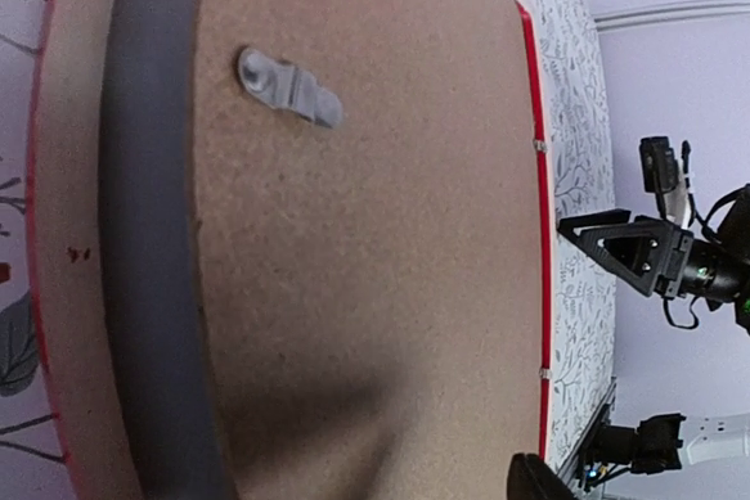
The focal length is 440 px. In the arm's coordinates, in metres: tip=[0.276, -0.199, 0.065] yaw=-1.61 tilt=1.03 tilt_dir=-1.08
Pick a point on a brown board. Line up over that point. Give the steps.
Brown board: at (372, 285)
Going straight down, the gripper lands at: (367, 461)
Gap right in the image ~ 0.008 m
Gap up in the image ~ 0.043 m
Image right, in the arm's axes = (cos(yaw), sin(yaw)) = (cos(-1.61), sin(-1.61)) = (-0.039, -0.999)
Image up, in the arm's axes = (-sin(yaw), cos(yaw)) = (0.999, -0.039)
Move = gap right * image right + gap up * image up = 0.008 * (-0.039, -0.999) + 0.043 * (0.999, -0.039) = (0.043, -0.010) m
Target = tip + move = (0.276, -0.199) + (0.043, -0.010) = (0.319, -0.209) m
Length of the move = sqrt(0.043**2 + (-0.010)**2) = 0.044 m
Already lined up (within 0.02 m)? 0.044 >= 0.02, so no
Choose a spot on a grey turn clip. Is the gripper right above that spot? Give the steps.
Grey turn clip: at (279, 85)
Going straight down, the gripper lands at: (367, 461)
Gap right in the image ~ -0.028 m
Gap up in the image ~ 0.083 m
Image right, in the arm's axes = (cos(yaw), sin(yaw)) = (cos(-1.61), sin(-1.61)) = (-0.039, -0.999)
Image up, in the arm's axes = (-sin(yaw), cos(yaw)) = (0.999, -0.039)
Move = gap right * image right + gap up * image up = -0.028 * (-0.039, -0.999) + 0.083 * (0.999, -0.039) = (0.084, 0.025) m
Target = tip + move = (0.276, -0.199) + (0.084, 0.025) = (0.360, -0.174) m
Length of the move = sqrt(0.084**2 + 0.025**2) = 0.088 m
Lined up (within 0.02 m)? 0.088 >= 0.02, so no
